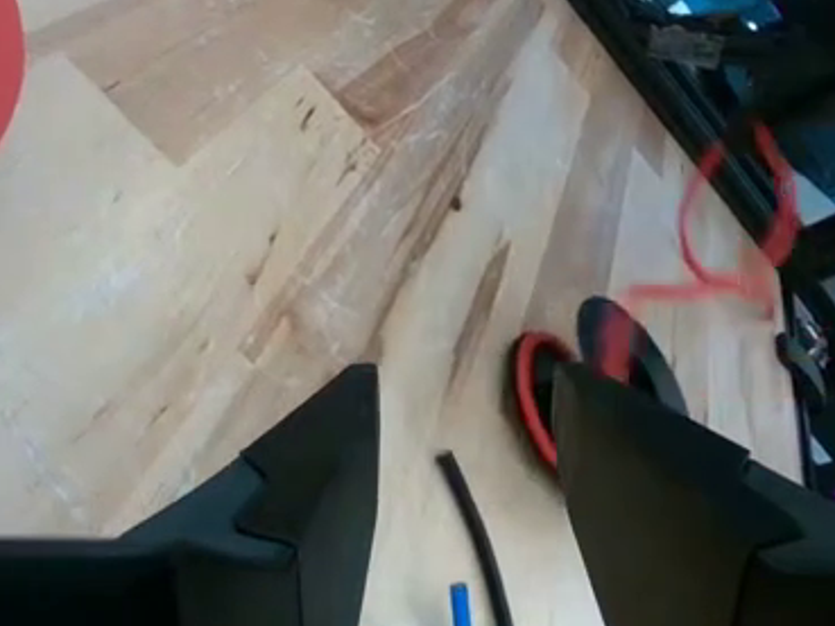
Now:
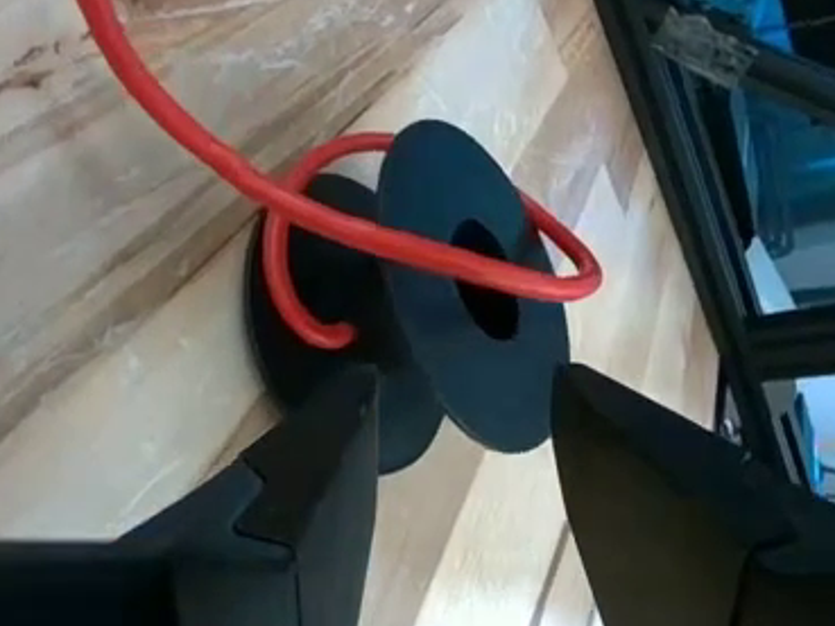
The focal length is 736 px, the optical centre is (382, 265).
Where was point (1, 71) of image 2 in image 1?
[343, 165]
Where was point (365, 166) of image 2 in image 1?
[488, 176]
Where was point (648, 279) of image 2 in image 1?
[694, 218]
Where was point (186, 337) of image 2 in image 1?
[438, 266]
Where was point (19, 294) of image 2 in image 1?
[377, 252]
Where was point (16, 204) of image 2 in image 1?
[365, 216]
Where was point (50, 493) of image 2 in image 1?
[413, 329]
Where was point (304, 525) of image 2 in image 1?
on the gripper
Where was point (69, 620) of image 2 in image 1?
on the gripper
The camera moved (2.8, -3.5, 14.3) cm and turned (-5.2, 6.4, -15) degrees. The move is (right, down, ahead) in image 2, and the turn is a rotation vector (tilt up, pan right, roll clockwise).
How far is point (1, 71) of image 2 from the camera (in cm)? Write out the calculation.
Match in image 1: (343, 165)
Lens distortion: small
Corrected for the turn = (343, 165) rotated by (5.2, -6.4, 15) degrees = (296, 77)
Disparity in x = 296 - 1 = 295 px
Pixels from centre = 296 - 382 = -86 px
Depth = (focal length × move right - pixels from centre × move ahead) / disparity = (736 × 2.8 - (-86) × 14.3) / 295 = (2060.8 - (-1229.8)) / 295 = 3290.6 / 295 = 11.2 cm
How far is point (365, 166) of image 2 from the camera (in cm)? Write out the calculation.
Match in image 1: (488, 176)
Lens distortion: small
Corrected for the turn = (488, 176) rotated by (5.2, -6.4, 15) degrees = (435, 129)
Disparity in x = 435 - 365 = 70 px
Pixels from centre = 435 - 382 = 53 px
Depth = (focal length × move right - pixels from centre × move ahead) / disparity = (736 × 2.8 - 53 × 14.3) / 70 = (2060.8 - 757.9) / 70 = 1302.9 / 70 = 18.6 cm
